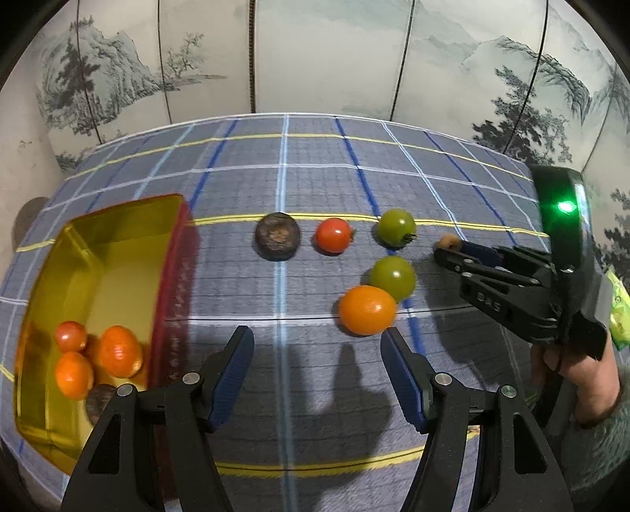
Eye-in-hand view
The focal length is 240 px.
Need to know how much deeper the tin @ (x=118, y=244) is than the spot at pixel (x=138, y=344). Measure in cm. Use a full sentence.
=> Relative to the spot at pixel (x=138, y=344), the tin @ (x=118, y=244) is further back by 6.9 cm.
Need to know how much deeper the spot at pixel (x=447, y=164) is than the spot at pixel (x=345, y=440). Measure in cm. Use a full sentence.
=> Relative to the spot at pixel (x=345, y=440), the spot at pixel (x=447, y=164) is further back by 23.9 cm.
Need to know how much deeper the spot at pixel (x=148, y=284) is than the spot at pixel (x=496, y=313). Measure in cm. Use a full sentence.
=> Relative to the spot at pixel (x=496, y=313), the spot at pixel (x=148, y=284) is further back by 6.4 cm.
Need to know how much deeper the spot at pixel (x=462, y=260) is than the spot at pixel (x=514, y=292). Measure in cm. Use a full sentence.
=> Relative to the spot at pixel (x=514, y=292), the spot at pixel (x=462, y=260) is further back by 6.6 cm.
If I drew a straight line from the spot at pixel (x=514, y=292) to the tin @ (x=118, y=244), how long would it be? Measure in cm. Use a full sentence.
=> The segment joining the spot at pixel (x=514, y=292) and the tin @ (x=118, y=244) has a length of 35.5 cm.
